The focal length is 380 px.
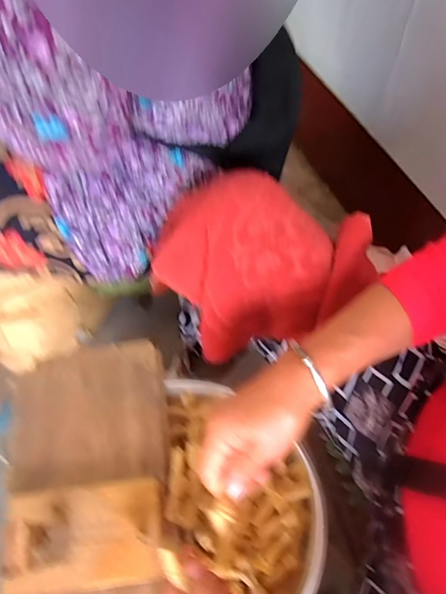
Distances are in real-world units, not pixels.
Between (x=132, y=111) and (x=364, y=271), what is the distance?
0.283 m

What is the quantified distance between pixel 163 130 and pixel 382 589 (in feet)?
1.796

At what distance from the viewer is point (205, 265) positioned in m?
0.406

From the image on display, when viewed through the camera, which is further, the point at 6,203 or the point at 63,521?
the point at 6,203

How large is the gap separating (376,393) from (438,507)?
13.5cm

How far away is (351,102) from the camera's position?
0.805 meters

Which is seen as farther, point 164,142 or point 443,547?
point 164,142

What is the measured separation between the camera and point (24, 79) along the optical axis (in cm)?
30.1

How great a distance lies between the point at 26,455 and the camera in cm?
38.2

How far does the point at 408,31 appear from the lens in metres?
0.650

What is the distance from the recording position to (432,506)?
0.287 metres

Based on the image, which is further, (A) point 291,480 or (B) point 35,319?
(B) point 35,319

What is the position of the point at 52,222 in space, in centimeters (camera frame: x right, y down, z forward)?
(-18.8, -7.2, 48.0)

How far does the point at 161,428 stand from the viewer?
0.405 m

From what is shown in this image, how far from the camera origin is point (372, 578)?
1.172ft

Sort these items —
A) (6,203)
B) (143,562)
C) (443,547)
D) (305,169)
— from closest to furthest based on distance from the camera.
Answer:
(443,547), (143,562), (6,203), (305,169)

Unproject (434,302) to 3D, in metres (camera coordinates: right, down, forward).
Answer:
(0.186, 0.008, 0.325)

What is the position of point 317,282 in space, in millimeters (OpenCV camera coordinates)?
(96, -8, 385)

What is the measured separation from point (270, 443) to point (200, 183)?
332 millimetres

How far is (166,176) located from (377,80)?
0.478 metres

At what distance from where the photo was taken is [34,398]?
42.2cm

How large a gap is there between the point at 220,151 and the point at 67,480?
0.410 metres

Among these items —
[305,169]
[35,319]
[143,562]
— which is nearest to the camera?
[143,562]
